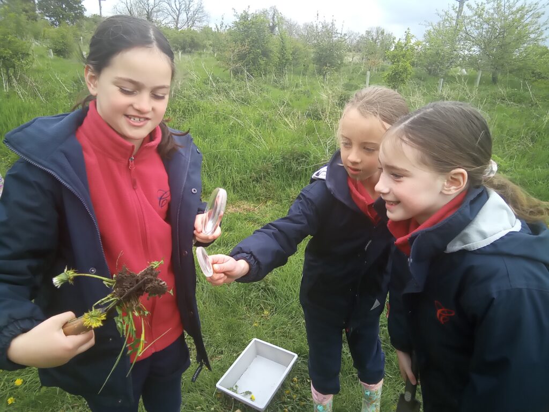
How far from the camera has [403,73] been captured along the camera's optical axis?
307 inches

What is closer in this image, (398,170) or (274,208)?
(398,170)

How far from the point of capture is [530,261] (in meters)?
1.17

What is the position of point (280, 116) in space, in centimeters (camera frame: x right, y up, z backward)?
(13, 186, -728)

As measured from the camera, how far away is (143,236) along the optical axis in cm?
154

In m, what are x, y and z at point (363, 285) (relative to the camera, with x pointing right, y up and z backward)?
(0.51, -0.46, -2.00)

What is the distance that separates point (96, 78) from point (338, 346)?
1.93 meters

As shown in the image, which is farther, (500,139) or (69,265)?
(500,139)

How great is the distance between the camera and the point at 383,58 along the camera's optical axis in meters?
13.3

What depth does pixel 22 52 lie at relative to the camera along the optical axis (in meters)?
8.04

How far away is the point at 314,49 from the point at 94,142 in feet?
44.4

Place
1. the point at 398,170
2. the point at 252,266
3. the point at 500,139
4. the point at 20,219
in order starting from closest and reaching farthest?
the point at 20,219, the point at 398,170, the point at 252,266, the point at 500,139

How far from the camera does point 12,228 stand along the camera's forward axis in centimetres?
117

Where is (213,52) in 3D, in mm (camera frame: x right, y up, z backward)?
(-2822, 7124, -16172)

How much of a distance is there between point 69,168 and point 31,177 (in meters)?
0.12

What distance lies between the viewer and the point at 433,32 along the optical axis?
13.1 meters

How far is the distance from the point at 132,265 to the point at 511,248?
1.46 metres

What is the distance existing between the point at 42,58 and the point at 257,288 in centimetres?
1165

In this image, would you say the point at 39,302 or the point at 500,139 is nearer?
the point at 39,302

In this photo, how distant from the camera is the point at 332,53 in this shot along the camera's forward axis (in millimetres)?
13102

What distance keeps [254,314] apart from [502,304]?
7.90ft

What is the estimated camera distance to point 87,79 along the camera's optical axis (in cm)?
142

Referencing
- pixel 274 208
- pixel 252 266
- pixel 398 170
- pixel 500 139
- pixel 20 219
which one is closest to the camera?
pixel 20 219
